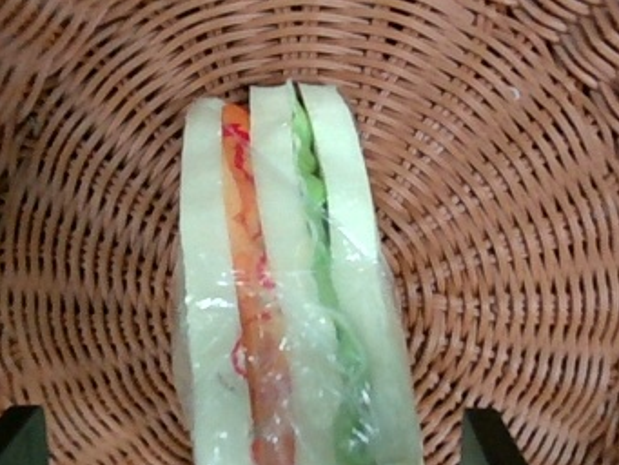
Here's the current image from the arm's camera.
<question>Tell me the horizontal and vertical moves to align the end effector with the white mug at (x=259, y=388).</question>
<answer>There isn't a white mug in this view.</answer>
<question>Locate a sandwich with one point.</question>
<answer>(x=293, y=382)</answer>
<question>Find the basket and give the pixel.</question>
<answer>(x=596, y=93)</answer>
